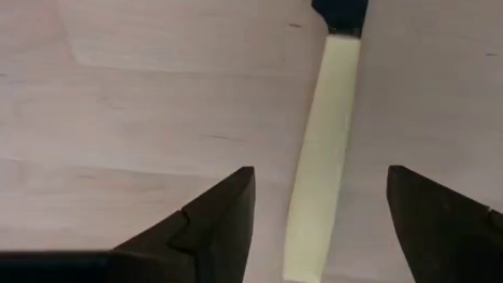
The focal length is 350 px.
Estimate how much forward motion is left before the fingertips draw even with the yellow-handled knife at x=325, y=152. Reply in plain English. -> In the gripper's forward direction, the gap from the tips to the yellow-handled knife at x=325, y=152 measures 1.0 in.
